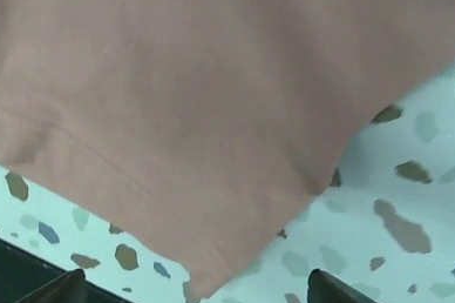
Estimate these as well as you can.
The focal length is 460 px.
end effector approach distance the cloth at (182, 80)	0.07 m
